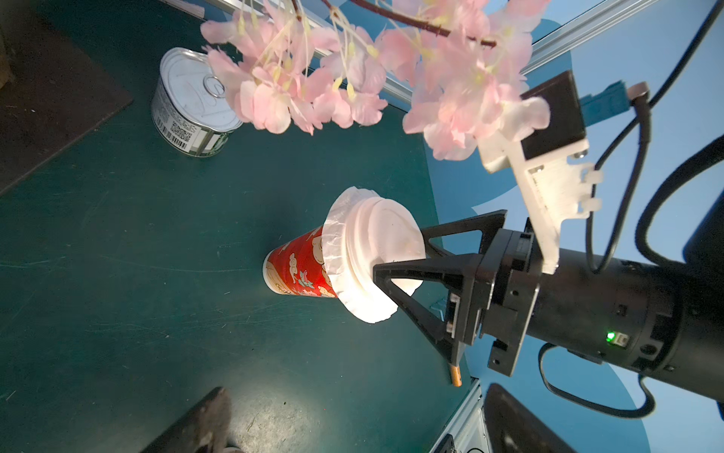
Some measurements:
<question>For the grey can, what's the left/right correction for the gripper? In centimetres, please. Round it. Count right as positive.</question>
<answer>-15</answer>
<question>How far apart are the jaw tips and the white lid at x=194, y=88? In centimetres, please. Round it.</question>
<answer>28</answer>
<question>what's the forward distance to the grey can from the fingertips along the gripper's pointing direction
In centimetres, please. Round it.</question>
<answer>20</answer>
